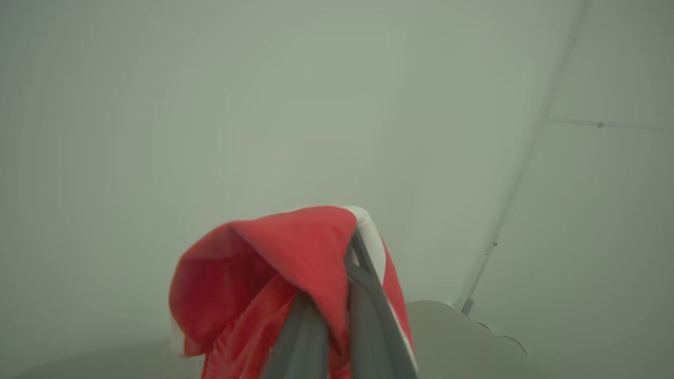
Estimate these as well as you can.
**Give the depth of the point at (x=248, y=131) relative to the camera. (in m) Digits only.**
0.520

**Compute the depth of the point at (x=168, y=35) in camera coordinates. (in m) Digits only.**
0.400

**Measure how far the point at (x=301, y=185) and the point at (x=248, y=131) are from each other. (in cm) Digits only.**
16.4

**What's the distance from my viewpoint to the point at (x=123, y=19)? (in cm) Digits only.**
36.5

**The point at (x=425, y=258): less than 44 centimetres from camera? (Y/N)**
N

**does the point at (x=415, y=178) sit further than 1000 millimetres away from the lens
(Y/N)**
N

